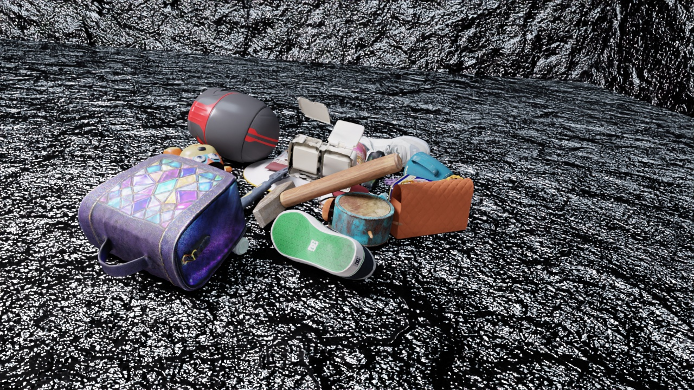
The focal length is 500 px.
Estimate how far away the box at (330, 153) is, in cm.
103.6
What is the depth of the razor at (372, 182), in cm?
123.4
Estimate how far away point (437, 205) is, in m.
0.983
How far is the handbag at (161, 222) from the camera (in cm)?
79.6
